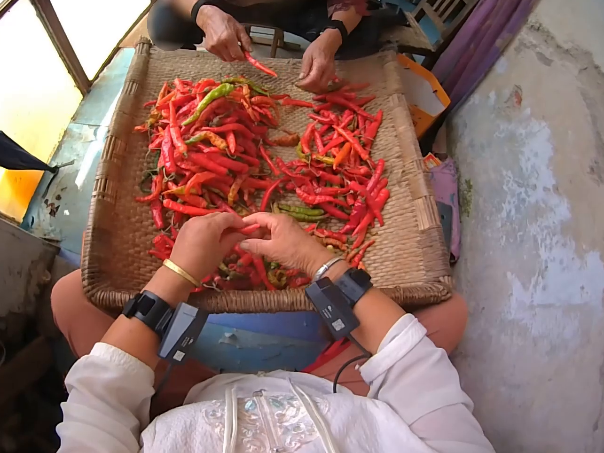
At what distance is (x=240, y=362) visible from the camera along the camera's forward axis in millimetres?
719

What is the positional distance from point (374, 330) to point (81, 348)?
39.1 cm

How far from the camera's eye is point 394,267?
0.508 meters

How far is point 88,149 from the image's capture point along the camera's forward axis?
2.638 feet

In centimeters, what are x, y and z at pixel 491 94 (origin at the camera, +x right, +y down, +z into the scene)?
(59.9, -38.7, 67.4)

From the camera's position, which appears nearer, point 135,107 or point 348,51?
point 135,107

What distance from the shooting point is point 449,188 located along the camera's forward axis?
79.5cm

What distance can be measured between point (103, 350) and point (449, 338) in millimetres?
499

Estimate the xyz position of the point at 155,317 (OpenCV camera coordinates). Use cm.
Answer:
(-16.0, 10.4, 28.3)

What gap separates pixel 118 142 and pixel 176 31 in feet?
1.150

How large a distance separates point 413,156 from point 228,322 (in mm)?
618

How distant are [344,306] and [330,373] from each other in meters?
0.195

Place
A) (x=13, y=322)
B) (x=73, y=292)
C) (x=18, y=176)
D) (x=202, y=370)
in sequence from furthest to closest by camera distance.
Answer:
(x=18, y=176)
(x=13, y=322)
(x=202, y=370)
(x=73, y=292)

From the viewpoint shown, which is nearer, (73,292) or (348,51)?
(73,292)

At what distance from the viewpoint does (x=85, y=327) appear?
0.286m

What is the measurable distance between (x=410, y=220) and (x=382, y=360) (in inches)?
11.27

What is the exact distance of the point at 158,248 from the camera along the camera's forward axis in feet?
1.410

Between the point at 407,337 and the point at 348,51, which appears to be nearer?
the point at 407,337

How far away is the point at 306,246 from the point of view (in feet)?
1.186

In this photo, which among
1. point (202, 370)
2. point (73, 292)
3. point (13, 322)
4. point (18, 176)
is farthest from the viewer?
point (18, 176)

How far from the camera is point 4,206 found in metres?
0.550

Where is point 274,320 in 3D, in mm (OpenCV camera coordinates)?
(-72, 265, 783)

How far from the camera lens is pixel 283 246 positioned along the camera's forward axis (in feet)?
1.200
